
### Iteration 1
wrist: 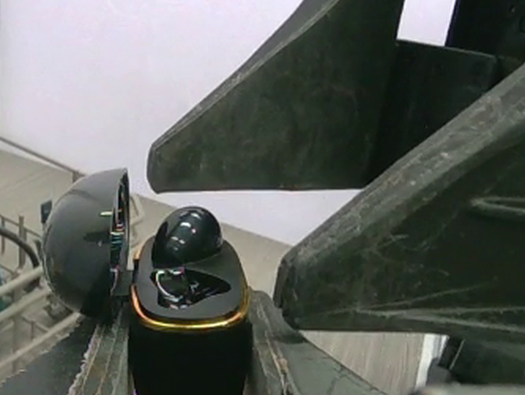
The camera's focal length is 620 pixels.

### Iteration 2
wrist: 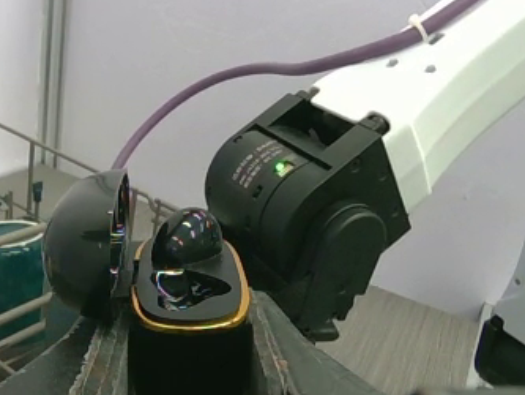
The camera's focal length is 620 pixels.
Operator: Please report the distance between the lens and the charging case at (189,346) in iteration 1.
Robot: Approx. 4.4 inches.
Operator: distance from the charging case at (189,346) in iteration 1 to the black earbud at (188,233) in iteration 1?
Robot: Approx. 1.2 inches.
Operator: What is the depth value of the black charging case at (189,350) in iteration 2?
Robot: Approx. 4.4 inches.
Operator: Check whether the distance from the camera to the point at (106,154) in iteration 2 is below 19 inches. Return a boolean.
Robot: False
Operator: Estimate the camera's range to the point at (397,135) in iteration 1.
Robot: Approx. 7.9 inches.
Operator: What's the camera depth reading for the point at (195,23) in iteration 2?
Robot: Approx. 34.3 inches.
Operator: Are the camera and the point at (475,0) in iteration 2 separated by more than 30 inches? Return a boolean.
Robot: False
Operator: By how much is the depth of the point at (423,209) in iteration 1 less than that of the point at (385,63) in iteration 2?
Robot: 7.4 inches.
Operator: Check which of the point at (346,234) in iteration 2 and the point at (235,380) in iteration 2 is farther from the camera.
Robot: The point at (346,234) in iteration 2.
